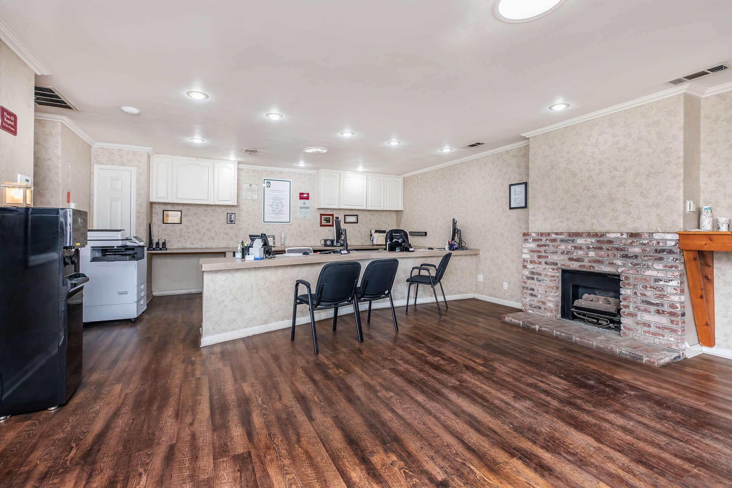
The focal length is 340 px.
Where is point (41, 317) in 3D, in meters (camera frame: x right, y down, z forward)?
(-2.06, 0.47, 2.15)

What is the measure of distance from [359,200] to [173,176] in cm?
357

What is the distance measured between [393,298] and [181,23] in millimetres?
4176

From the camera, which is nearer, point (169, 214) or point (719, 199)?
point (719, 199)

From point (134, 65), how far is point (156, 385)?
8.25 ft

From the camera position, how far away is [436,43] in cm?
239

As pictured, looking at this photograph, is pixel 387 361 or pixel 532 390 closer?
pixel 532 390

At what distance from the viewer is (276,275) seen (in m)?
4.01

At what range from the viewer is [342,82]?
118 inches

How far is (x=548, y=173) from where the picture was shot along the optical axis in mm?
4340

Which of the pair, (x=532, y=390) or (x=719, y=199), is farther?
(x=719, y=199)

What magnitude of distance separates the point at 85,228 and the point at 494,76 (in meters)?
3.47

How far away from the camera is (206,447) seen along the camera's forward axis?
1.83 m

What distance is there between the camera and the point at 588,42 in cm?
237

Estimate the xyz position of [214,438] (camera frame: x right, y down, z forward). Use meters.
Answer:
(-0.85, 1.10, 1.91)

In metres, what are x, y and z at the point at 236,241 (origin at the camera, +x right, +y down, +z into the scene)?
(-2.54, -0.05, 6.64)

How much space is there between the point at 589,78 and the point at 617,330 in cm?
269

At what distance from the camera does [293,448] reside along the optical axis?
183 centimetres

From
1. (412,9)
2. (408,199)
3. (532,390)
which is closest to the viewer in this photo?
(412,9)

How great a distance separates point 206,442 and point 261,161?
530 centimetres

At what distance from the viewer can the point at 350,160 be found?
6.26 m

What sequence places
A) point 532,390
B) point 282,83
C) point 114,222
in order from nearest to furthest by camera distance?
1. point 532,390
2. point 282,83
3. point 114,222

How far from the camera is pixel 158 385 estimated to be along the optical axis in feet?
8.40
